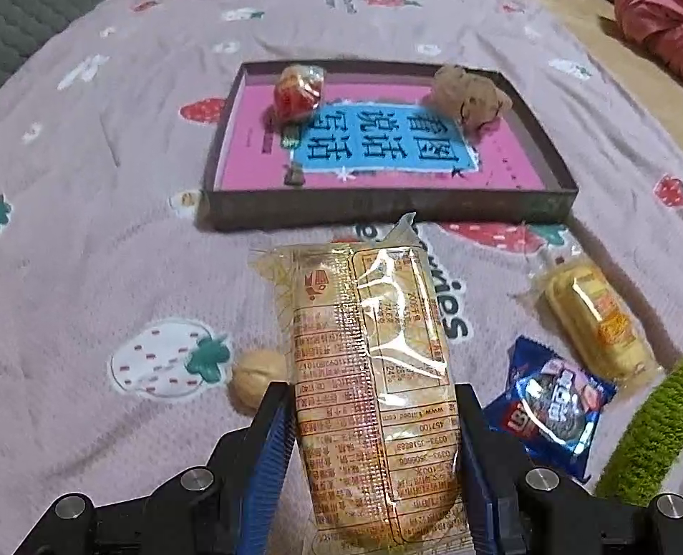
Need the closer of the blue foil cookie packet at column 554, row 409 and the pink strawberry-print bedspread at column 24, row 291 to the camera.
blue foil cookie packet
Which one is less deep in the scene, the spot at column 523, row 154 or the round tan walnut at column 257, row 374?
round tan walnut at column 257, row 374
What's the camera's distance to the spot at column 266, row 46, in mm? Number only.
524
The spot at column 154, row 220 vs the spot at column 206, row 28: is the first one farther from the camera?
no
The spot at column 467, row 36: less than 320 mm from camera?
no
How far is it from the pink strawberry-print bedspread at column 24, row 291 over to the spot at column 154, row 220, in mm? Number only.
119
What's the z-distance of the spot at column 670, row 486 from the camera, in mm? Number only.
192
